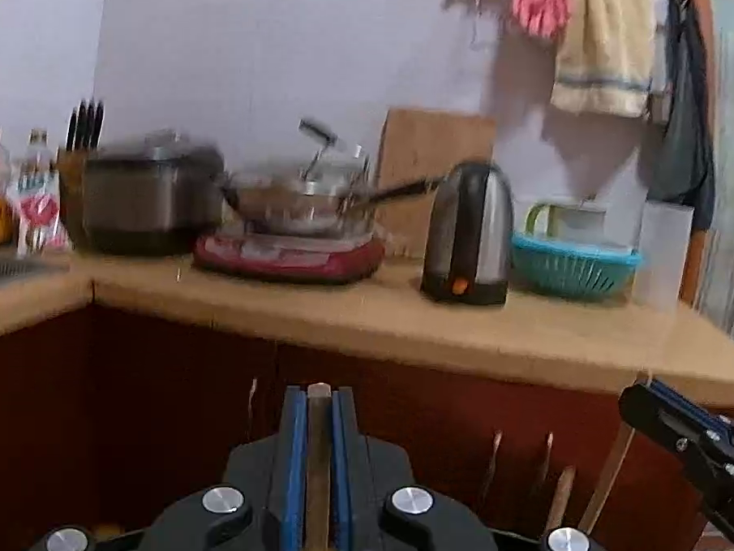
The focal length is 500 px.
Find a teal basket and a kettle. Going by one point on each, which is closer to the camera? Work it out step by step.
Teal basket: pixel (564, 270), depth ≈ 83.2 cm
Kettle: pixel (465, 259), depth ≈ 74.6 cm
Compare the depths: 74.6 < 83.2
Answer: kettle
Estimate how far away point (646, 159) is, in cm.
96.8
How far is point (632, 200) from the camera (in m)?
0.998
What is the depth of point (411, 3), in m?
1.080
